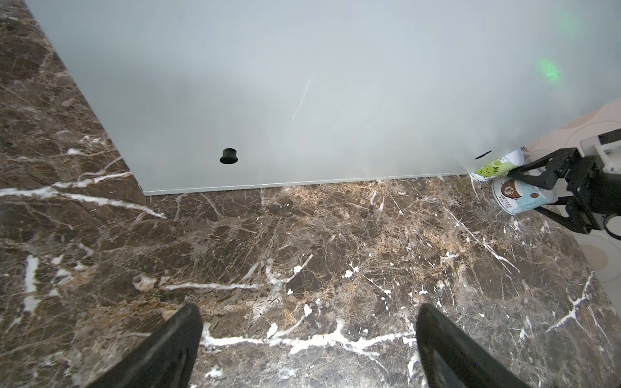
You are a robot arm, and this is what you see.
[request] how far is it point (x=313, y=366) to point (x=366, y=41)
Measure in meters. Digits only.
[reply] 0.251
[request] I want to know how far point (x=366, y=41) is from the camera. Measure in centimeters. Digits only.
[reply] 11.8
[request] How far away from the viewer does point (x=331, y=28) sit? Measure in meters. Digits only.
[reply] 0.107
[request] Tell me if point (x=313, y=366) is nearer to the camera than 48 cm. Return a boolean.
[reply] True
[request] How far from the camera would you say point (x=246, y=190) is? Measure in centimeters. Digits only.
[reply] 25.1
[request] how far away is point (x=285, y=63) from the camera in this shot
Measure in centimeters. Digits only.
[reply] 11.8
